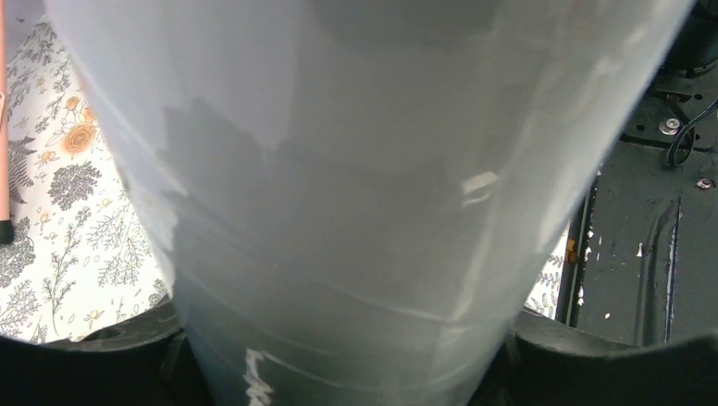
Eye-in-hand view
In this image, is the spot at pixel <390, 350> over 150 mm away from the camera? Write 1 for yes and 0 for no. 0
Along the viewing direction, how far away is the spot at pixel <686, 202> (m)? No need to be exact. 0.32 m
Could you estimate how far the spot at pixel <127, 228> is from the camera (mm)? 396 mm
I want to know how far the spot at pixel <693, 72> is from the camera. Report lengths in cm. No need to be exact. 34 cm
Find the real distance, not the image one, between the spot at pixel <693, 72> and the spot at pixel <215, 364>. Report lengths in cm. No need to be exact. 44 cm
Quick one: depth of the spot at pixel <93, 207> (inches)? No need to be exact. 16 in
